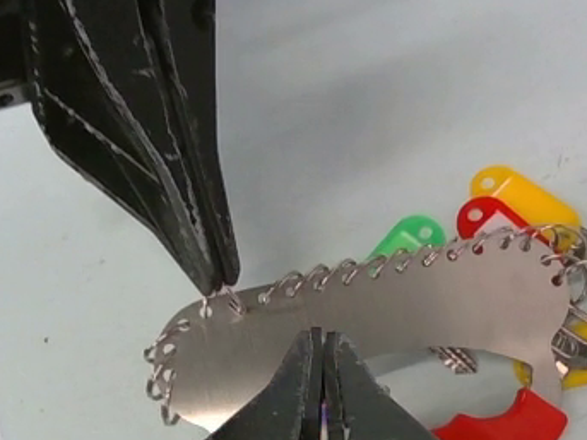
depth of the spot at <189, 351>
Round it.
0.23 m.
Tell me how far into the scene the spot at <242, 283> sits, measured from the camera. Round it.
0.28 m.
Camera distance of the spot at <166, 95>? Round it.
0.19 m.
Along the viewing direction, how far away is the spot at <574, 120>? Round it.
0.29 m.
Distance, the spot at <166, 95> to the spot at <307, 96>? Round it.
0.13 m.
